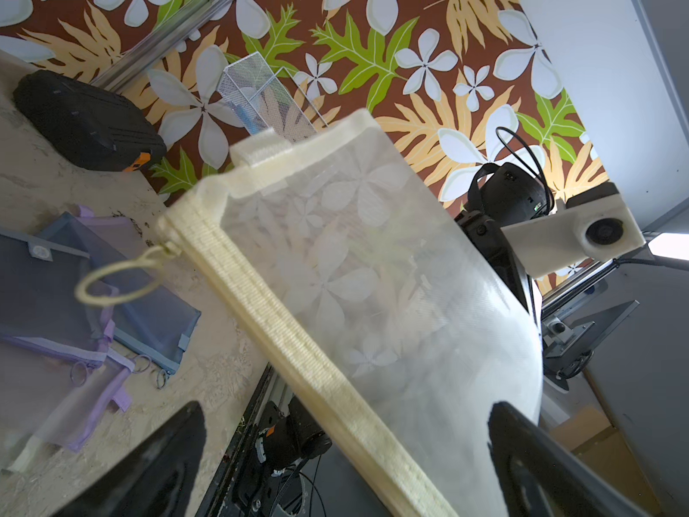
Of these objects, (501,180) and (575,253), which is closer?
(575,253)

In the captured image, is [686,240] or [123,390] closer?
[123,390]

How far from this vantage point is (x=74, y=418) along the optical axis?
291 millimetres

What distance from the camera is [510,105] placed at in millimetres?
700

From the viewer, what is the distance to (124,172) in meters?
0.602

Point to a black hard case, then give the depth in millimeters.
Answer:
(83,121), 464 millimeters

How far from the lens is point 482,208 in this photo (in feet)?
0.969

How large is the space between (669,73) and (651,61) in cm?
5.4

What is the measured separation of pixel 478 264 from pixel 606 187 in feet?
0.372

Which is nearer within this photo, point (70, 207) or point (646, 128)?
point (70, 207)

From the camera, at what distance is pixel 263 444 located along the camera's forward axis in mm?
486

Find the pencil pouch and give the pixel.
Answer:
(361,290)

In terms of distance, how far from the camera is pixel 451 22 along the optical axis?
2.224 ft

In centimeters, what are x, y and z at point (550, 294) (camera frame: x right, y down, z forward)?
(54.9, 8.9, 76.5)

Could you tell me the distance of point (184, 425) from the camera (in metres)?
0.084

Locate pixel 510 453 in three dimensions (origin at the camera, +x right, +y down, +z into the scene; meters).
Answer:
(0.048, 0.053, 0.084)

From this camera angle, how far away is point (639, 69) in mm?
691

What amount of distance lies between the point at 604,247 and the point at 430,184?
21.78 inches

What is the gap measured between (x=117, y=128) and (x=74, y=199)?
166mm
